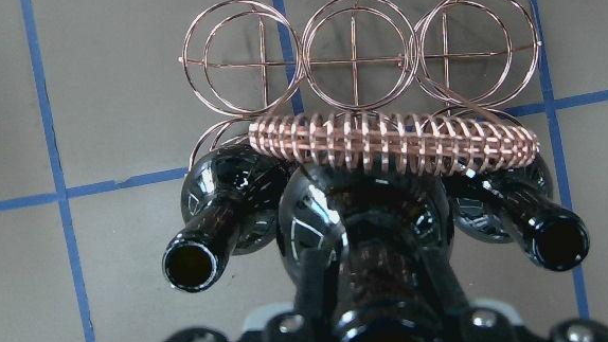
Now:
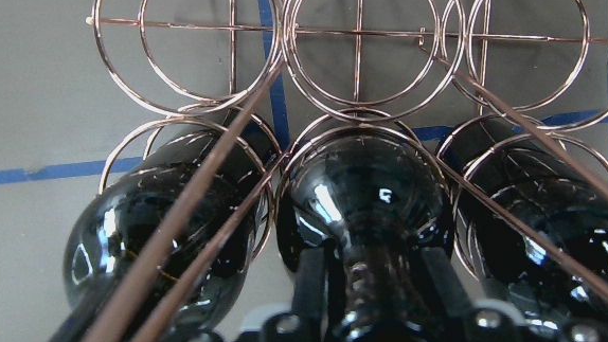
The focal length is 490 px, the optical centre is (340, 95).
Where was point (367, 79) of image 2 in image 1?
[362, 93]
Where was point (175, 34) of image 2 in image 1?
[222, 72]
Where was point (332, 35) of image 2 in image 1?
[335, 64]
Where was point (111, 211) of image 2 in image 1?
[208, 167]
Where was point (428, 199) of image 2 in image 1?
moved
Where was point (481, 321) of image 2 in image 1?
on the gripper
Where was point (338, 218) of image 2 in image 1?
moved
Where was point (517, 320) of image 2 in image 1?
on the gripper
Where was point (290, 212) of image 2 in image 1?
moved
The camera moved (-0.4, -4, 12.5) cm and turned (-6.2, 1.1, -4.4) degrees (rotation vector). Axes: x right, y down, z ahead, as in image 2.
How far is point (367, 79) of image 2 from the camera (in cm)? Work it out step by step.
Same point in image 1: (362, 93)
Lens distortion: small
Corrected for the turn = (362, 93) rotated by (6.2, -1.1, 4.4) degrees = (355, 41)
Parallax in y = 41 - 79 = -38 px
Pixels from centre = 41 - 95 = -54 px
Depth = (focal length * move down - pixels from centre * move ahead) / parallax = (490 * (-4) - (-54) * 12.5) / (-38) = (-1960 - (-675)) / (-38) = -1285 / (-38) = 33.8 cm
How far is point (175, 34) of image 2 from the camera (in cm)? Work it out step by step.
Same point in image 1: (222, 72)
Lens distortion: small
Corrected for the turn = (222, 72) rotated by (6.2, -1.1, 4.4) degrees = (215, 9)
Parallax in x = 215 - 175 = 40 px
Pixels from centre = 215 - 340 = -125 px
Depth = (focal length * move right - pixels from centre * move ahead) / parallax = (490 * (-0.4) - (-125) * 12.5) / 40 = (-196 - (-1562.5)) / 40 = 1366.5 / 40 = 34.2 cm
